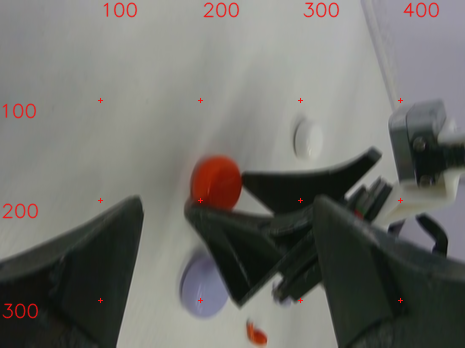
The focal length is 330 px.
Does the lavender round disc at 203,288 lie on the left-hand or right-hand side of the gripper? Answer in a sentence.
For alignment with the lavender round disc at 203,288, the direction of travel is left.
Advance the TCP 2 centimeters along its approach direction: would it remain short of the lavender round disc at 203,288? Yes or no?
no
